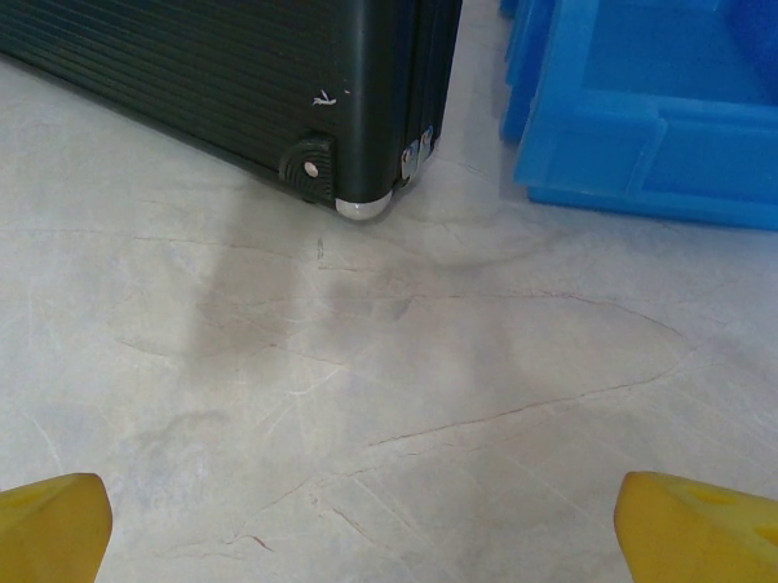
(1) Horizontal alignment with the black case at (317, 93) requires moving which way, left or right? Answer in a sentence.
Solution: I'm going with left.
(2) How much do I need to move up or down, in my own frame, to center the gripper on the black case in centimeters? Tell me briefly.
Solution: Around 6.4cm up, I think.
(3) How far does the arm still need to advance before the fingertips are even with the black case in centimeters? Tell me briefly.
Solution: Still 10.2cm.
